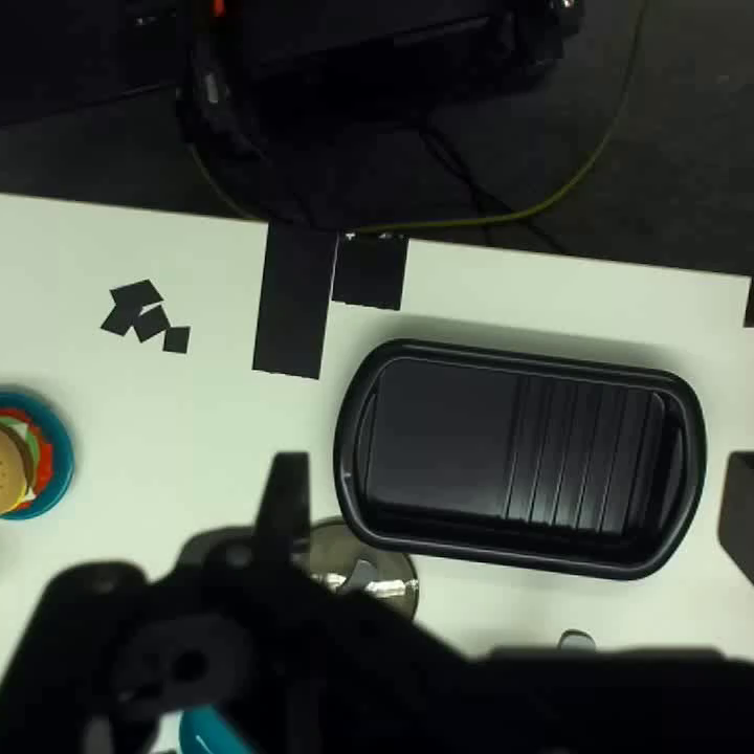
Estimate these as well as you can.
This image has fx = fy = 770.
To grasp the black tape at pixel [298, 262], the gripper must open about 4.9 cm.
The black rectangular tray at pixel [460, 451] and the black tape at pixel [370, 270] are 14.6 cm apart.
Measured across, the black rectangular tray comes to 14.9 cm.
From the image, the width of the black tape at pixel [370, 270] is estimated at 4.8 cm.
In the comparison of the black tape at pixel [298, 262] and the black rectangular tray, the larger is the black rectangular tray.
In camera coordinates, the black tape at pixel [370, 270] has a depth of 54.2 cm.
